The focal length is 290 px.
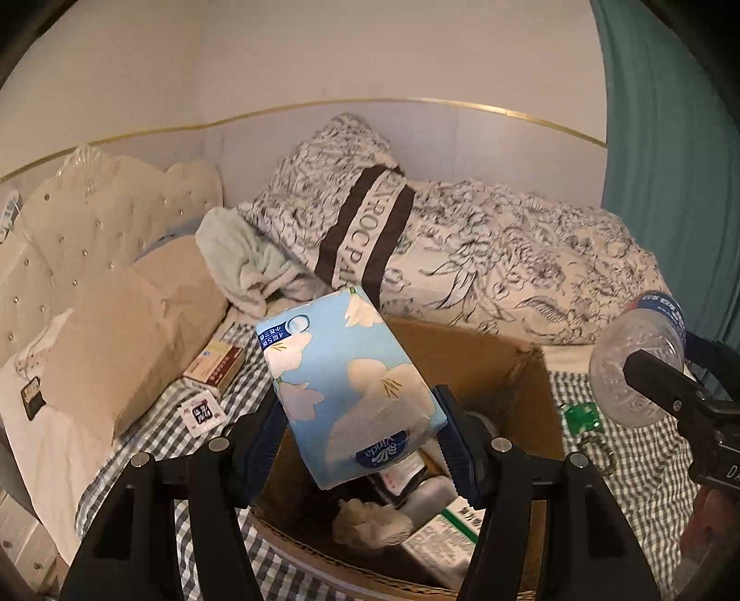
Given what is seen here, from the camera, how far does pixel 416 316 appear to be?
0.537 meters

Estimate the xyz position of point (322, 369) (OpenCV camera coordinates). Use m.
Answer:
(-0.013, 0.019, 0.101)

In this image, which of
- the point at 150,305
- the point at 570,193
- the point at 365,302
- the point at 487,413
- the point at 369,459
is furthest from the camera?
the point at 570,193

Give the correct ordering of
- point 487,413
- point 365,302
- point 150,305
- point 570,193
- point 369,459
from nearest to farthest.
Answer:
point 369,459 < point 365,302 < point 487,413 < point 150,305 < point 570,193

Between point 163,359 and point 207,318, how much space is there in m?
0.164

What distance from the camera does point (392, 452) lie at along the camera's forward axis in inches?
3.40

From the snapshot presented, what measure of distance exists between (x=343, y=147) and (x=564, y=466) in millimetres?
850

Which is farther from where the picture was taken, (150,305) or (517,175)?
(517,175)

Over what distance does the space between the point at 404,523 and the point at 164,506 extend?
19.4 centimetres

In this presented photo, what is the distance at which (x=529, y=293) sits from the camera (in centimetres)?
48.2

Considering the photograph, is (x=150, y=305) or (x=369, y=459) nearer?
(x=369, y=459)

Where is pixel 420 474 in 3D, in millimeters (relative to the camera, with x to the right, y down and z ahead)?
(71, 180, 288)

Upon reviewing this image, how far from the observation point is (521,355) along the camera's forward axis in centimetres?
29.8

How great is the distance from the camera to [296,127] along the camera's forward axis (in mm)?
1123

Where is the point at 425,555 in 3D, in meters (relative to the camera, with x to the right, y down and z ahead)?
(0.050, 0.180, 0.156)

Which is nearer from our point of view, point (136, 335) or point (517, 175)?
point (136, 335)

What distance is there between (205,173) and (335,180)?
1119 millimetres

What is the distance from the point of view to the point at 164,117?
0.918 meters

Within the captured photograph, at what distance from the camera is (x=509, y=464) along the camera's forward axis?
65 mm

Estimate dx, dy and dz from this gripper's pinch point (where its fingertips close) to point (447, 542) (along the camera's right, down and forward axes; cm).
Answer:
(6.9, 14.1, 3.3)

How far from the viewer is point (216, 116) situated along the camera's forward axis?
1.167 m

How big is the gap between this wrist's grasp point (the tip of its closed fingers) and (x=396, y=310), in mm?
420

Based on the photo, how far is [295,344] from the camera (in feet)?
0.353

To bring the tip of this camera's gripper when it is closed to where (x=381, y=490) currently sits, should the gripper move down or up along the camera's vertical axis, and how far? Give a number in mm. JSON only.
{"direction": "down", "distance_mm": 142}

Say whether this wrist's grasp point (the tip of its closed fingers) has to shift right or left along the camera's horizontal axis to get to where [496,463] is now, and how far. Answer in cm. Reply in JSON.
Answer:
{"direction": "right", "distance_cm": 4.0}

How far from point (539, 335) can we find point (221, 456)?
589mm

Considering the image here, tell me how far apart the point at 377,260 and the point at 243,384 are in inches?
12.54
